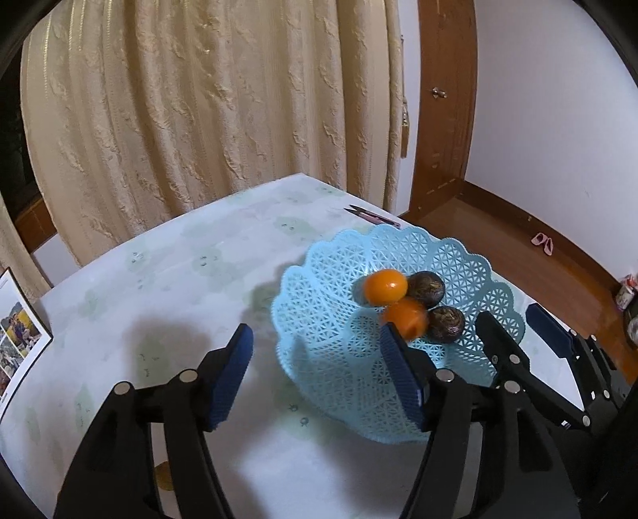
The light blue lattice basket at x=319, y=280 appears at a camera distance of 0.237m.
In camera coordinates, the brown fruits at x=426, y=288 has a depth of 0.221m.
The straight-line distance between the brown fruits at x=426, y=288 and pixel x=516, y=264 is 1.772m.
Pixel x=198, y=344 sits 0.220m from the camera.
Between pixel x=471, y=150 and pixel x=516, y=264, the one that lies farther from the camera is pixel x=471, y=150.
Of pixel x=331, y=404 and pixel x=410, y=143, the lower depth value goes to pixel x=331, y=404.
